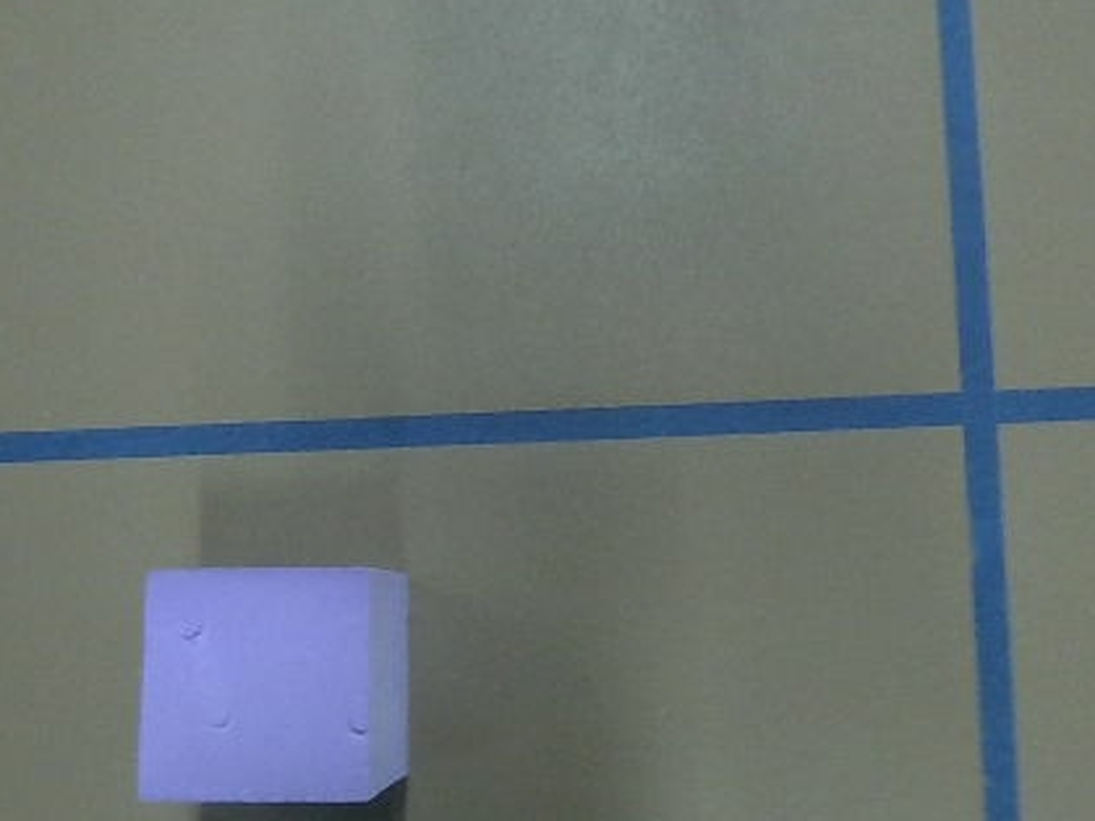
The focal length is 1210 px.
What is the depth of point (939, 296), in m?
0.366
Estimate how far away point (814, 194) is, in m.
0.374
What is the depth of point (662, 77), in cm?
38.4
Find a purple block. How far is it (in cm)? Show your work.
Pixel: (275, 668)
Edges: (273, 568), (273, 801)
Size in the image = 801 − 568 = 233 px
True size ≈ 5.9 cm
Depth = focal length × true size / size in the image = 1210 × 5.9 / 233 = 30.6 cm
